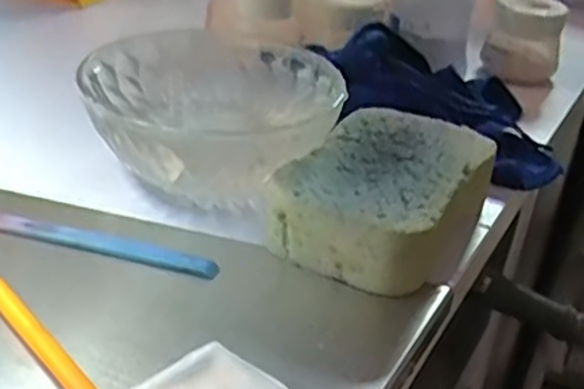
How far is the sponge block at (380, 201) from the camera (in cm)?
36.0
